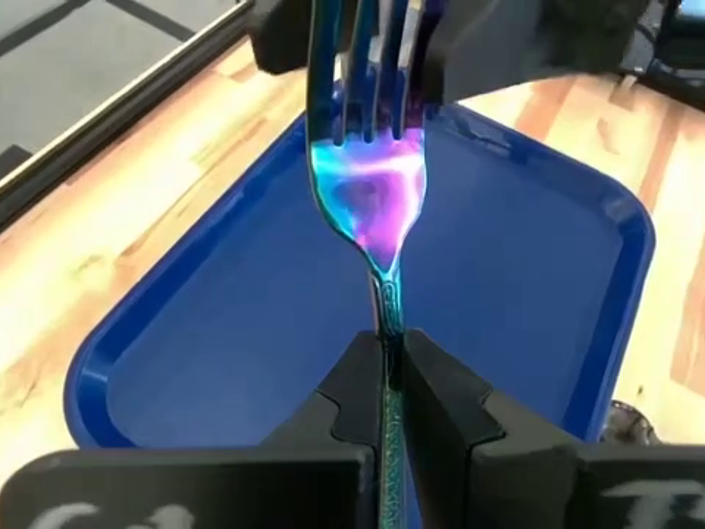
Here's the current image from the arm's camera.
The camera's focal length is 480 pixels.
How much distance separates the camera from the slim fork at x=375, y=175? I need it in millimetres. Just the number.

98

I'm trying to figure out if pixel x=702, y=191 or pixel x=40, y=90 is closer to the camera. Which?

pixel x=702, y=191

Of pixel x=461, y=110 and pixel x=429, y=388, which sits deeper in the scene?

pixel x=461, y=110

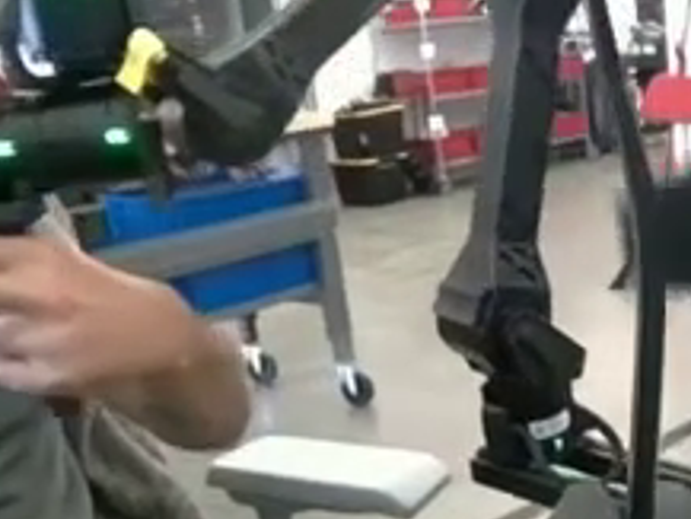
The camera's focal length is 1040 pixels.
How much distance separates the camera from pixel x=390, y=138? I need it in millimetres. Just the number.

4644

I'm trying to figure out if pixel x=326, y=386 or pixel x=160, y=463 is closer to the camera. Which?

pixel x=160, y=463

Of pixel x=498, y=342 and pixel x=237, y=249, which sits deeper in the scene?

pixel x=237, y=249

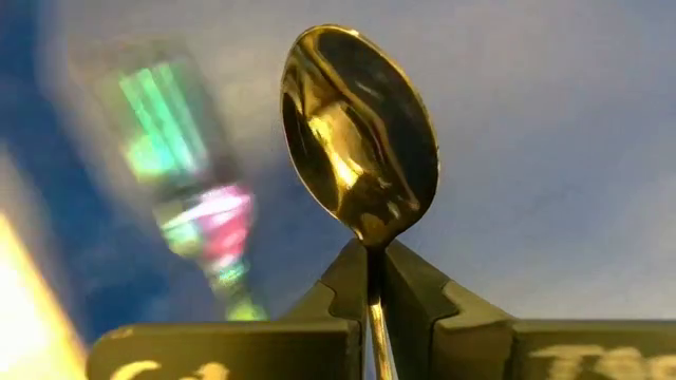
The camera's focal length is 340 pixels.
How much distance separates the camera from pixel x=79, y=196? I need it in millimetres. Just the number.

109

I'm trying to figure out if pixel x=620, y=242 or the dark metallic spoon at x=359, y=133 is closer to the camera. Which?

dark metallic spoon at x=359, y=133

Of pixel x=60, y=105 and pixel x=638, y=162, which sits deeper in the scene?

pixel x=638, y=162

